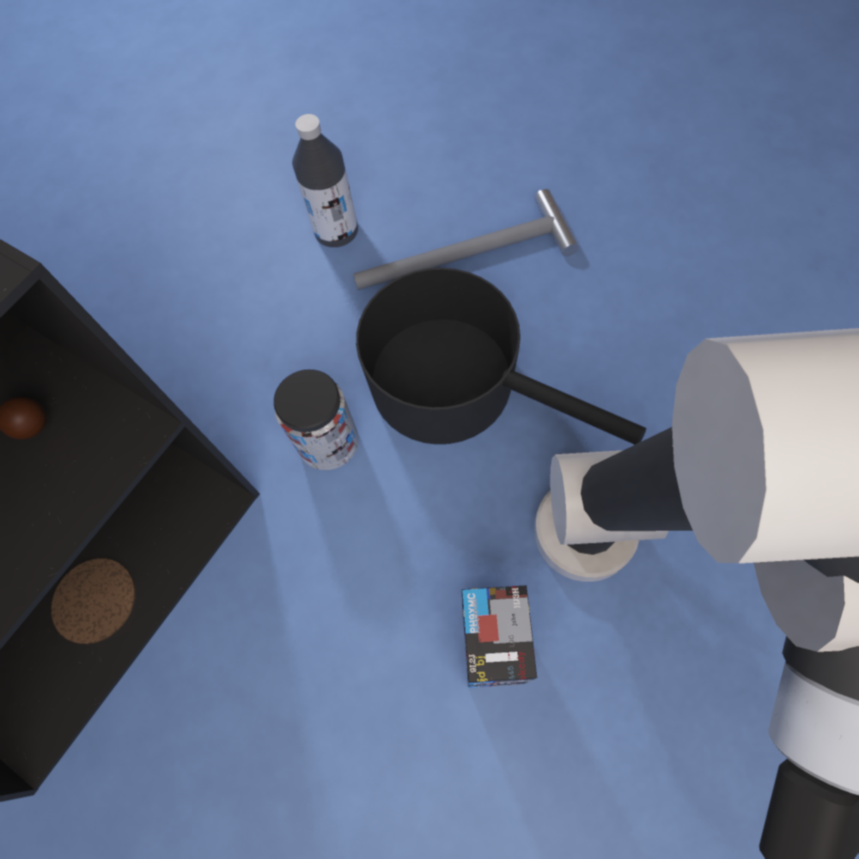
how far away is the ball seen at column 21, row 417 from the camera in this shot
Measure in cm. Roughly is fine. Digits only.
59
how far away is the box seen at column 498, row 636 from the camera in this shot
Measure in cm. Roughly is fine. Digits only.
60
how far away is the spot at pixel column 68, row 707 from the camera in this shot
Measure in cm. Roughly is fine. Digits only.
74
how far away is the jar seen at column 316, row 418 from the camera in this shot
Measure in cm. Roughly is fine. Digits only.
73
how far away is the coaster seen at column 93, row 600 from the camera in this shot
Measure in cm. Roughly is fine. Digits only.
79
